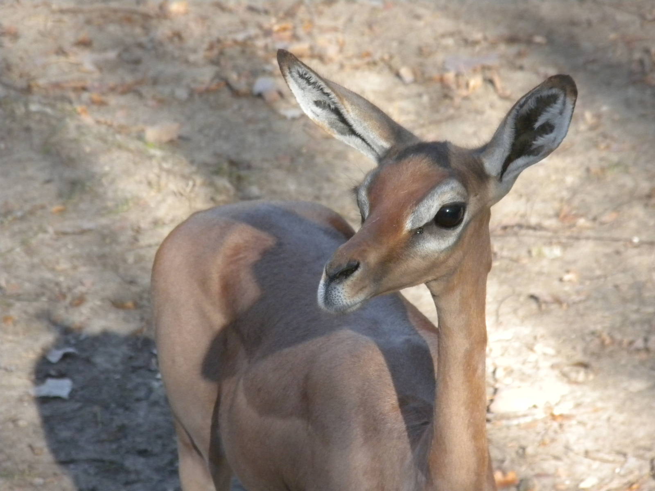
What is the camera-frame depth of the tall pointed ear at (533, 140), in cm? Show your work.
Edges: (487, 174), (576, 85)
Actual size across the view ≈ 13.8 cm
Size in the image = sqrt((576 - 487)^2 + (174 - 85)^2) = 126 px
Focal length ≈ 4930 px
Depth = focal length * actual size / size in the image = 4930 * 13.8 / 126 = 540.0 cm
